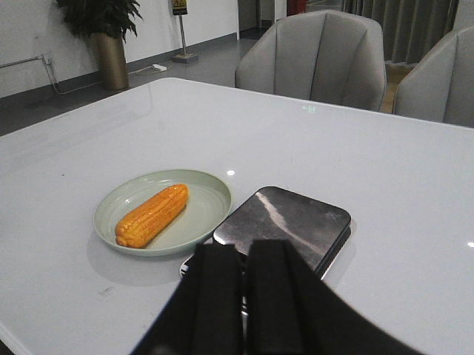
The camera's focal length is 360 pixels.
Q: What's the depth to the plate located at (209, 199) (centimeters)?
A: 56.7
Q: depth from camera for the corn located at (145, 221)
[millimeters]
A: 474
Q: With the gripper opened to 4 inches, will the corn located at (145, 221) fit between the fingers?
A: yes
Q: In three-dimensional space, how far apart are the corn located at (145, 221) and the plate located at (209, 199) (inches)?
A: 4.8
